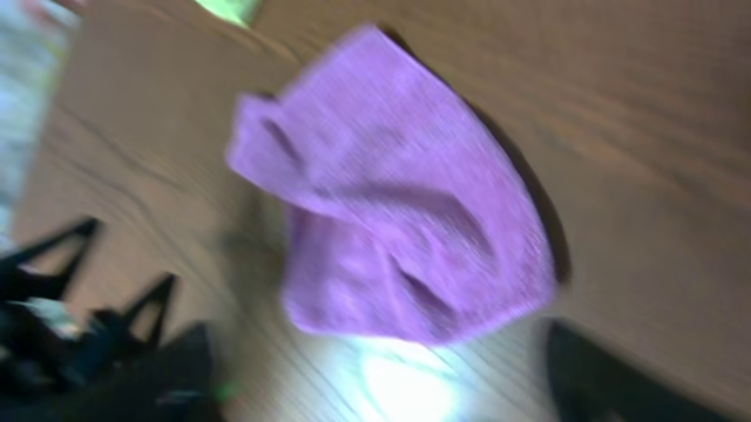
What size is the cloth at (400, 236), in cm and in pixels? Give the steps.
Real span ≈ 27.6 cm
Endpoints: (320, 61), (448, 341)
Span in the image = √((448 - 320)² + (341 - 61)²) = 308 px
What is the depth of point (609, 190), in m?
0.248
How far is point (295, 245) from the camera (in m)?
0.365
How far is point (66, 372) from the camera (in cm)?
23.1
